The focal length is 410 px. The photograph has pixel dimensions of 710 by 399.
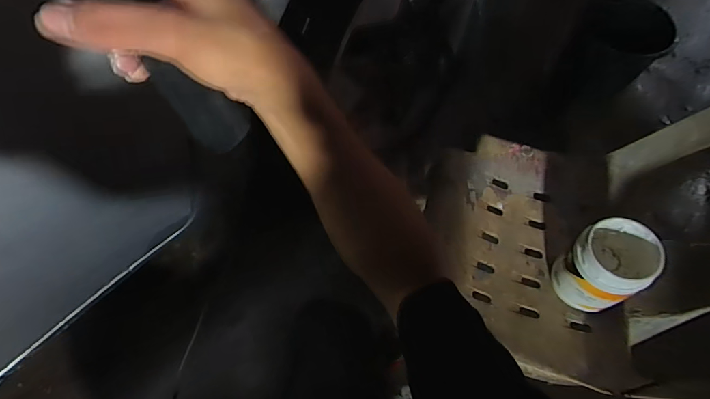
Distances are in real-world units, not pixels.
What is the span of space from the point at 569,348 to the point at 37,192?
2.297 feet

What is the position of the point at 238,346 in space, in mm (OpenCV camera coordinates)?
(-267, 336, 941)

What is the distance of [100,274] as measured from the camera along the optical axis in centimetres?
66.1

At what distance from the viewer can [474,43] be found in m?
1.046

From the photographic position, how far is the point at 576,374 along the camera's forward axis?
1.826ft

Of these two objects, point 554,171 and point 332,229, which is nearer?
point 332,229

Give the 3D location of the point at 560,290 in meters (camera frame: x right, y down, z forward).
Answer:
(0.312, 0.139, 0.623)

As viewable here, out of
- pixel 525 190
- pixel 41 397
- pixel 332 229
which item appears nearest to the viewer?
pixel 332 229

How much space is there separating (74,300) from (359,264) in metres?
0.558

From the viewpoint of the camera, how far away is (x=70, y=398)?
0.938 m

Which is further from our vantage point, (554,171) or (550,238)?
(554,171)

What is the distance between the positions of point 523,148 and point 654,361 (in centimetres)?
44.7

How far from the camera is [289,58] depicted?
24.4cm

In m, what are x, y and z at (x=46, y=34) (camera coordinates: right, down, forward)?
(-0.149, -0.080, 0.198)

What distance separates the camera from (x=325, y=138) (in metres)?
0.283

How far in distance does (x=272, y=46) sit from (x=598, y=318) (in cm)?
61.1

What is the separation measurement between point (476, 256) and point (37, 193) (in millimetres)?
589

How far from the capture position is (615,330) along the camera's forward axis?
596 millimetres

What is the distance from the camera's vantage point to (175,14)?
20.6 cm

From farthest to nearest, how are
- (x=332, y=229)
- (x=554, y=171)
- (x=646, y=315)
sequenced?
1. (x=554, y=171)
2. (x=646, y=315)
3. (x=332, y=229)

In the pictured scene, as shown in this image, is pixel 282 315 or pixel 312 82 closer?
pixel 312 82

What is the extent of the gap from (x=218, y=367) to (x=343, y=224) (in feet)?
2.444

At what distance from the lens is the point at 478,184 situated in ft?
2.281
